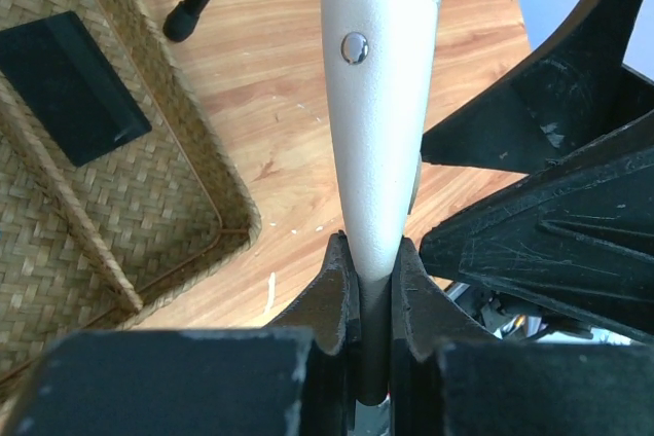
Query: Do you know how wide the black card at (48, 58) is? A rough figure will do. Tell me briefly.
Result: The black card at (48, 58) has a width of 5 cm.
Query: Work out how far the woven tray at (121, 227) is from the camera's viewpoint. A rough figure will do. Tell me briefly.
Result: The estimated depth of the woven tray at (121, 227) from the camera is 29 cm.
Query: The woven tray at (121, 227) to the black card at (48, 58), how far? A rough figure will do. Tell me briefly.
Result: Going straight from the woven tray at (121, 227) to the black card at (48, 58) covers 11 cm.
